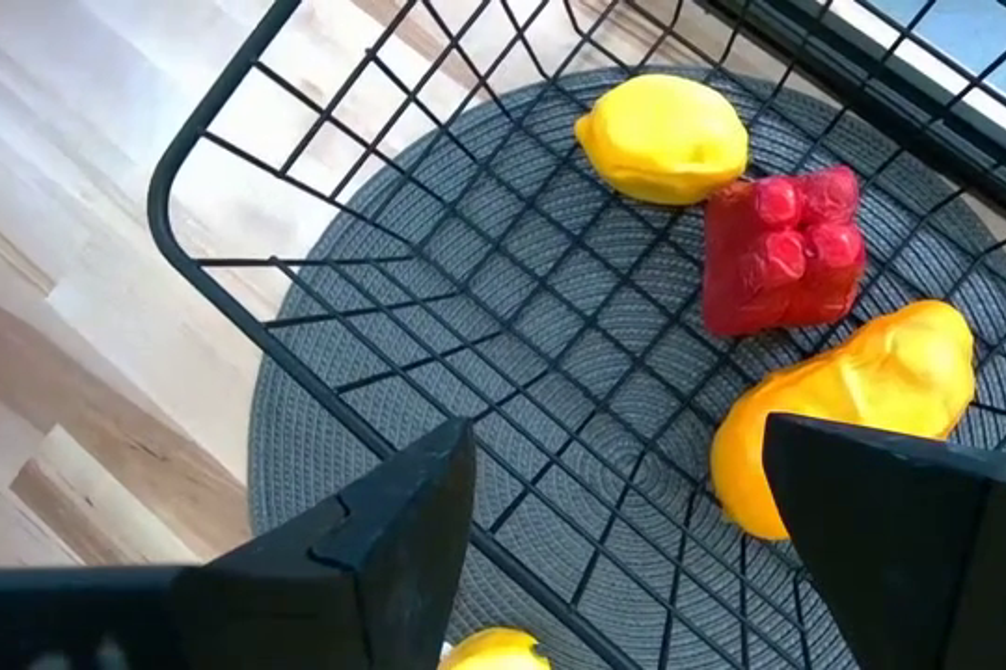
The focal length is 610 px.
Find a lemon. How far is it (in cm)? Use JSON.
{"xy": [660, 133], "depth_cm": 23.5}
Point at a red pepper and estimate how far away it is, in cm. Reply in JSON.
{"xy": [785, 244], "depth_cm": 20.3}
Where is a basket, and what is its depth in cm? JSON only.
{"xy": [449, 285], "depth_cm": 29.1}
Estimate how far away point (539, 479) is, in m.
0.280
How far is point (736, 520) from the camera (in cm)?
23.7
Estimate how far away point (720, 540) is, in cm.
27.1
